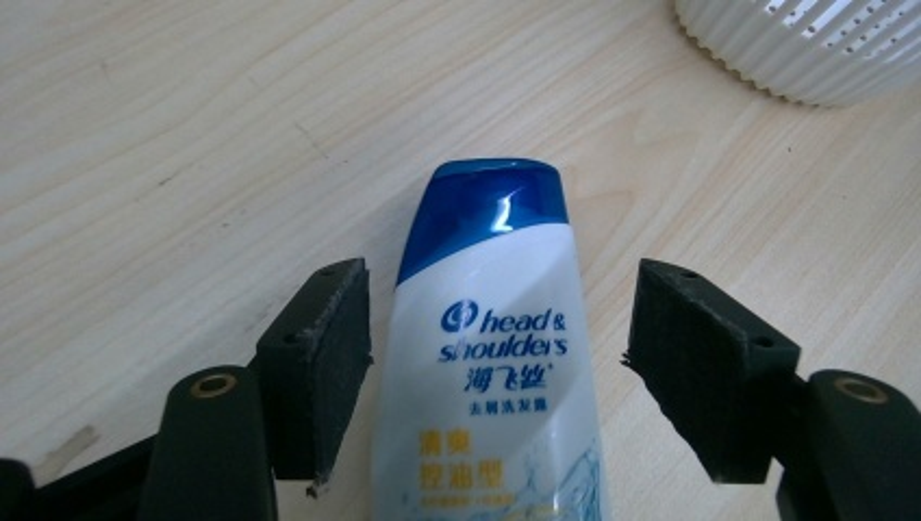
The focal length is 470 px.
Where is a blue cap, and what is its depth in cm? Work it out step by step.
Position in the image: (489, 198)
Edges: (412, 227), (557, 174)
Size in pixels = √((557 − 412)² + (227 − 174)²) = 154 px
Actual size ≈ 4.6 cm
Distance from the camera = focal length × actual size / size in pixels = 470 × 4.6 / 154 = 14.0 cm
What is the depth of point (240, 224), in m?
0.157
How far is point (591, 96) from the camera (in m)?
0.189
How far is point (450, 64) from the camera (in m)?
0.186
